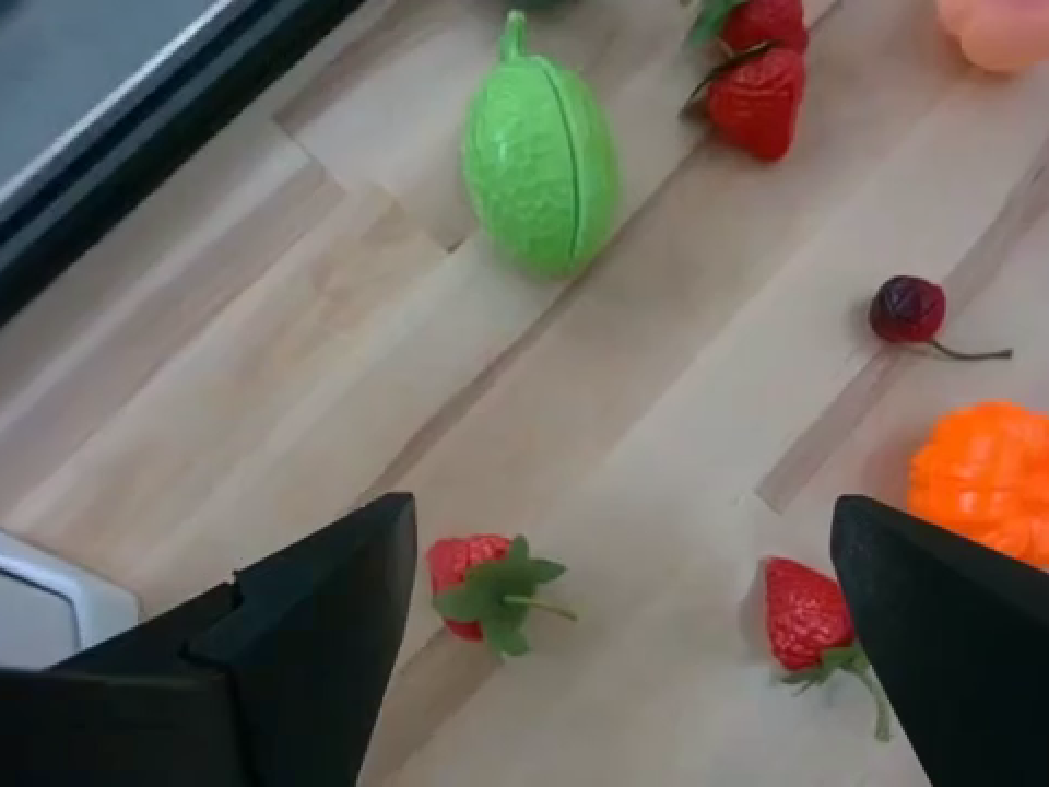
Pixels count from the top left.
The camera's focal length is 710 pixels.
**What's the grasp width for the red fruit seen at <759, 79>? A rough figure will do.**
I'd say 0.03 metres.

